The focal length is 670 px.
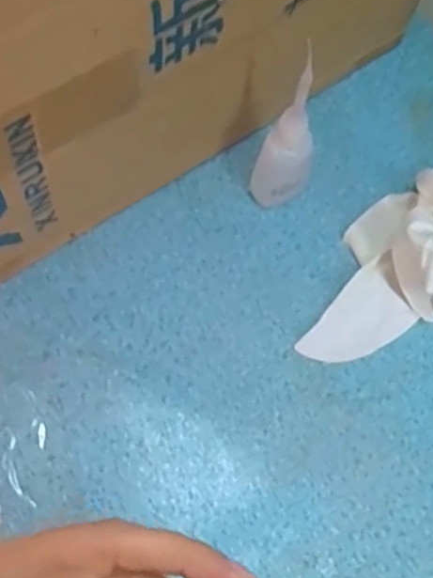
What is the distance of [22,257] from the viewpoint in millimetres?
360

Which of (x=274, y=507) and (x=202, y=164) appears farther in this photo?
(x=202, y=164)

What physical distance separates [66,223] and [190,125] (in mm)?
82

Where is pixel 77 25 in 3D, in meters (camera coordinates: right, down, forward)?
(-0.048, -0.091, 0.253)

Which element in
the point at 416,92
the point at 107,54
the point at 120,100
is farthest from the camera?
the point at 416,92

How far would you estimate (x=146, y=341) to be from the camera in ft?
1.183

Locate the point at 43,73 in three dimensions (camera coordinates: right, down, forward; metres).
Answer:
(-0.062, -0.077, 0.260)

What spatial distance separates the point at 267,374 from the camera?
35.5 cm

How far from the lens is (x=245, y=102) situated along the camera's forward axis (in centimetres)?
37.8

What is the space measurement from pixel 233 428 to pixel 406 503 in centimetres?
9.8

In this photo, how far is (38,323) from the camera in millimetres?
357

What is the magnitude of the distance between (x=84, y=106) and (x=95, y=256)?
0.106 meters

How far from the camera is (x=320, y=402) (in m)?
0.350

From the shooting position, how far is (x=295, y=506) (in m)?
0.326

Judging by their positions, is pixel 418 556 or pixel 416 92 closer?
pixel 418 556

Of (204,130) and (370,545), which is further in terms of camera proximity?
(204,130)

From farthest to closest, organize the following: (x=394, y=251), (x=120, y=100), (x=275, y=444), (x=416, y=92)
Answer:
(x=416, y=92) > (x=394, y=251) > (x=275, y=444) > (x=120, y=100)

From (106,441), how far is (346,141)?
0.759ft

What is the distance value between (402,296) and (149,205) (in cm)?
15.4

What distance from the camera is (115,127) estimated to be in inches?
12.78

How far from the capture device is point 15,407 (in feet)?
1.110

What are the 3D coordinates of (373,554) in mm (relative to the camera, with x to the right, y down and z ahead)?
(79, 133, 319)

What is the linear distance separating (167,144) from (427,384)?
19.0 cm
